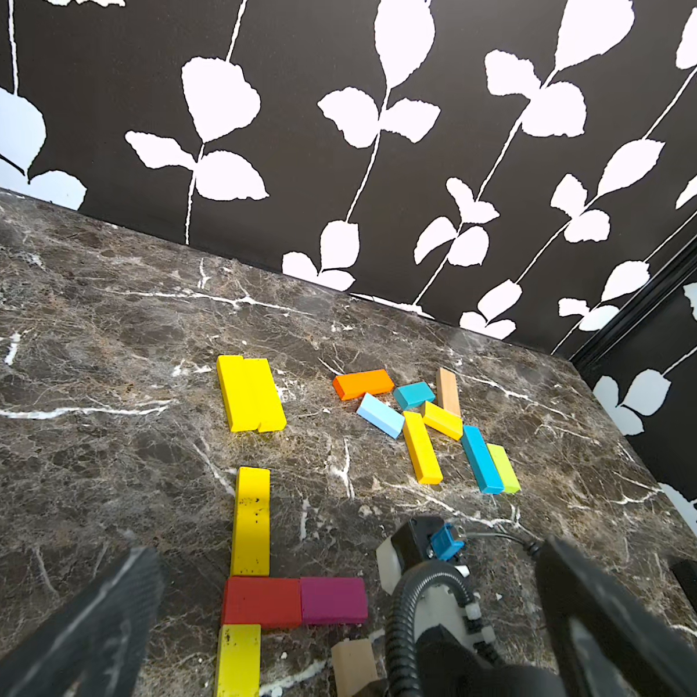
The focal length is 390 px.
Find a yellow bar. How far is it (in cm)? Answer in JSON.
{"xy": [253, 480], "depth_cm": 36.9}
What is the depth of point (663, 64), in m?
0.569
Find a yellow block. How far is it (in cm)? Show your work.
Pixel: (427, 470)
Endpoints: (407, 411), (431, 484)
Apparent size = √((431 - 407)² + (484 - 411)²) = 77 px
Real size ≈ 9.3 cm
Depth = focal length × real size / apparent size = 390 × 9.3 / 77 = 47.1 cm
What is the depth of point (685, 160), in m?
0.668
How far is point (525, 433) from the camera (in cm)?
63.7
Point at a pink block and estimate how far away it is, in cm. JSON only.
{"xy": [334, 599], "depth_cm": 32.7}
